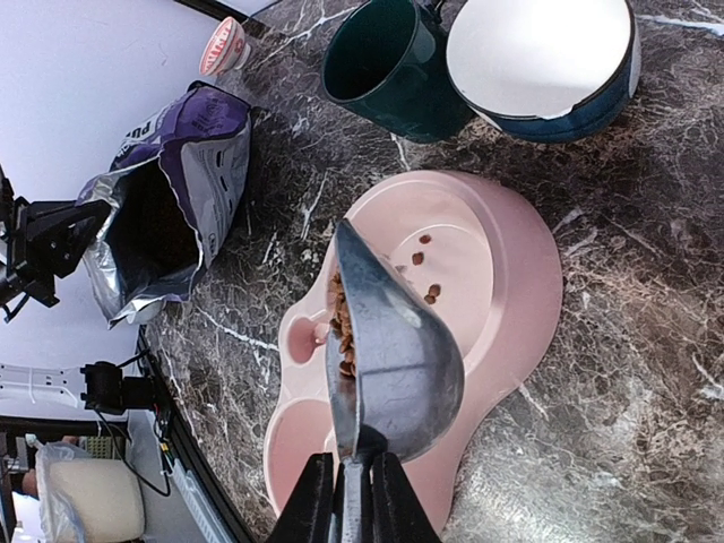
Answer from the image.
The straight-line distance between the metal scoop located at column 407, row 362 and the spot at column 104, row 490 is 0.92 m.
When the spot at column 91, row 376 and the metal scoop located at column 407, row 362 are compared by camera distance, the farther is the spot at column 91, row 376.
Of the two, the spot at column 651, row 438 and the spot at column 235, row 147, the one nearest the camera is the spot at column 651, row 438.
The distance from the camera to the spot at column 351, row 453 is 0.09 m.
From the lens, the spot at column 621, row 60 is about 0.13 m away.
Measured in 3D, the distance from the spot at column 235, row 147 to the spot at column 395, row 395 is 0.39 m.
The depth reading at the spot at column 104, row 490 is 0.65 m.
